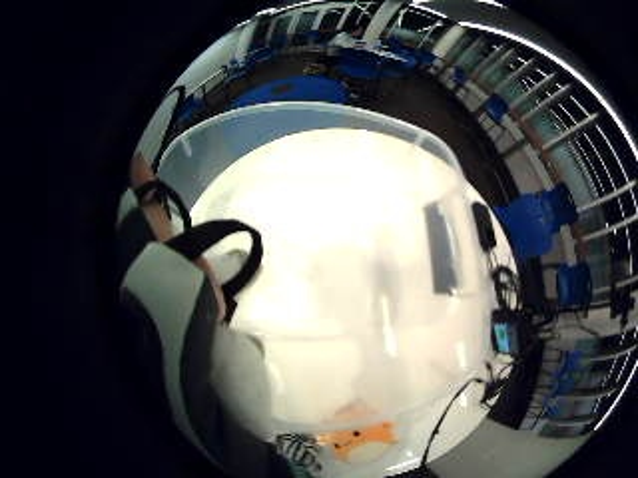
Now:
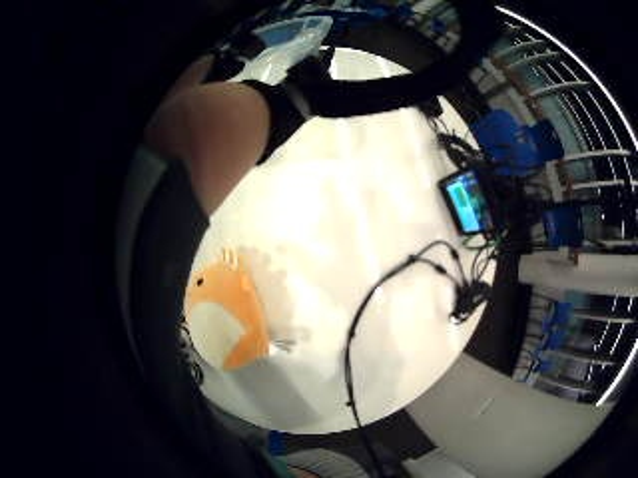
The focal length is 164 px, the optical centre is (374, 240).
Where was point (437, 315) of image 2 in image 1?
[473, 406]
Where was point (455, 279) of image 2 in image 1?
[487, 382]
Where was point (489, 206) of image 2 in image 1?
[519, 344]
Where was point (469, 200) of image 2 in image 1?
[507, 338]
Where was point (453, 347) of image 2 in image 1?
[479, 418]
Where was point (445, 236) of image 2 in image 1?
[485, 355]
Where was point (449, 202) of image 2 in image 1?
[492, 336]
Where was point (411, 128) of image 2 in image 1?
[475, 276]
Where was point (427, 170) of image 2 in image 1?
[482, 315]
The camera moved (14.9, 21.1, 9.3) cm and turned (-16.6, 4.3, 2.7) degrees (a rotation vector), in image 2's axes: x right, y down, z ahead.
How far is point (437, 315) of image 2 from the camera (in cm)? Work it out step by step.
Match in image 1: (473, 406)
Lens distortion: too large to triangulate
Depth by eye ~ 27.7 cm
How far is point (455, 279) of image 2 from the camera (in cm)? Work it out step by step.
Match in image 1: (487, 382)
Lens distortion: too large to triangulate
Depth by eye ~ 29.6 cm
